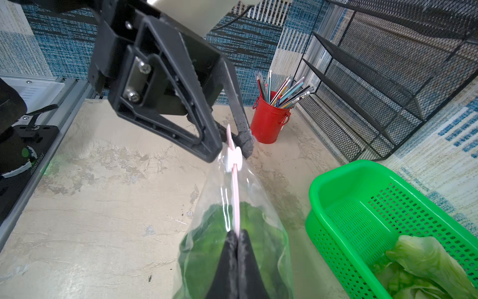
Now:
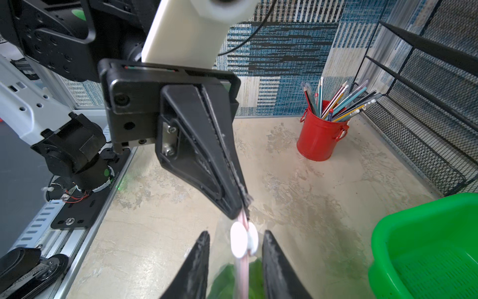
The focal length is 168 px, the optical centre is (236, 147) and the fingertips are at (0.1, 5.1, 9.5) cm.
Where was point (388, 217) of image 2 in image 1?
[318, 177]
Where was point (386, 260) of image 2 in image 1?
[318, 204]
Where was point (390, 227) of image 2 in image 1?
[320, 183]
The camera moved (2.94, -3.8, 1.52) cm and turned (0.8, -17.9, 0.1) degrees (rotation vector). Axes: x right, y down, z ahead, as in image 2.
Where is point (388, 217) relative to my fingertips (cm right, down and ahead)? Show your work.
In image 1: (318, 177)
Lens distortion: small
With the camera's turn undone = (318, 177) rotated by (-0.8, 17.9, -0.1) degrees = (398, 187)
Disparity in y = 187 - 217 = -30 px
Pixels from centre = 187 - 147 = 40 px
Depth = (focal length * move down - pixels from centre * move ahead) / disparity = (168 * (-3.8) - 40 * 1.52) / (-30) = (-638.4 - 60.8) / (-30) = -699.2 / (-30) = 23.3 cm
Right of the camera: about 21.1 cm
Down from the camera: about 9.1 cm
From the fingertips = (right, down, depth) - fingertips = (21.1, 9.1, 23.3) - (0.1, 5.1, 9.5) = (21.0, 4.0, 13.8) cm
Would the fingertips close on that exact spot? no
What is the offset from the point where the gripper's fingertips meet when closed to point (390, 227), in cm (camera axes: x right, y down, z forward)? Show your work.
In image 1: (320, 183)
Lens distortion: small
With the camera's turn undone = (320, 183) rotated by (-0.8, 17.9, -0.1) degrees = (402, 195)
Disparity in y = 195 - 227 = -32 px
Pixels from centre = 195 - 147 = 48 px
Depth = (focal length * move down - pixels from centre * move ahead) / disparity = (168 * (-3.8) - 48 * 1.52) / (-32) = (-638.4 - 72.96) / (-32) = -711.36 / (-32) = 22.2 cm
Right of the camera: about 20.4 cm
Down from the camera: about 9.8 cm
From the fingertips = (right, down, depth) - fingertips = (20.4, 9.8, 22.2) - (0.1, 5.1, 9.5) = (20.3, 4.7, 12.7) cm
Would the fingertips close on that exact spot? no
